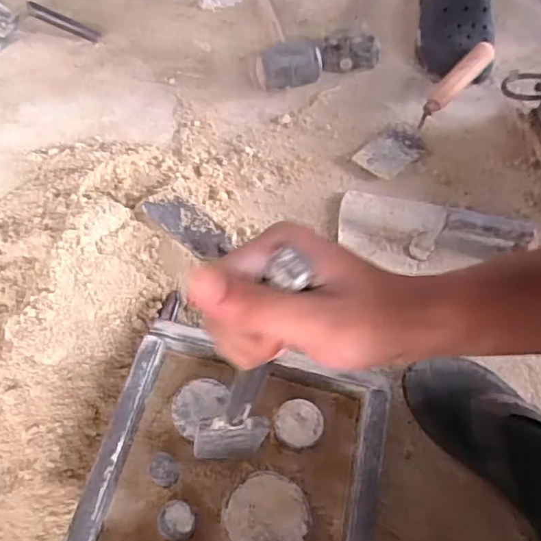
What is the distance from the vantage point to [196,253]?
0.679 meters

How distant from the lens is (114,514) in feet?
1.530

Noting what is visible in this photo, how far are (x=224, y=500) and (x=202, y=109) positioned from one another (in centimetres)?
62.4

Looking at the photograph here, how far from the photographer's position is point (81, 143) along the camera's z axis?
0.795 m

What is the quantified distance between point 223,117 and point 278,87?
0.354ft

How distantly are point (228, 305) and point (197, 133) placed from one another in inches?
26.38

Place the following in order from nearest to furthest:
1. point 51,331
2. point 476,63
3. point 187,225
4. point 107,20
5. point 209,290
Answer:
1. point 209,290
2. point 51,331
3. point 187,225
4. point 476,63
5. point 107,20

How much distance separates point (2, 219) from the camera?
713mm

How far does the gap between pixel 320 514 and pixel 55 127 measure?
65.8cm

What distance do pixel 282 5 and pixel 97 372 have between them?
0.780 meters

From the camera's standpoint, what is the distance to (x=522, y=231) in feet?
2.291

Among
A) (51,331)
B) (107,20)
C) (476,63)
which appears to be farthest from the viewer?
(107,20)

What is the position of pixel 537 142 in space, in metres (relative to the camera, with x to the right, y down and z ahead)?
(0.393, -0.192, 0.870)

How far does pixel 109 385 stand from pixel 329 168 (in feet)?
1.510

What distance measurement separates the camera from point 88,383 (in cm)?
55.5

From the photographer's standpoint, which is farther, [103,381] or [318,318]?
[103,381]

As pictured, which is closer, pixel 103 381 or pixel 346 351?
pixel 346 351

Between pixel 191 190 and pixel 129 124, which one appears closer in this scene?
pixel 191 190

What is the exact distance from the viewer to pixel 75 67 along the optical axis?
2.891 ft

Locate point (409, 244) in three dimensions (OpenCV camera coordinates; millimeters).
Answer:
(179, -35, 746)

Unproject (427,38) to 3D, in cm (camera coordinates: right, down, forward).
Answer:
(24.5, -37.1, 90.7)

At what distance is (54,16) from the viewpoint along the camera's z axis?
0.876 meters

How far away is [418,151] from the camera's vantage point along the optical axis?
853 millimetres
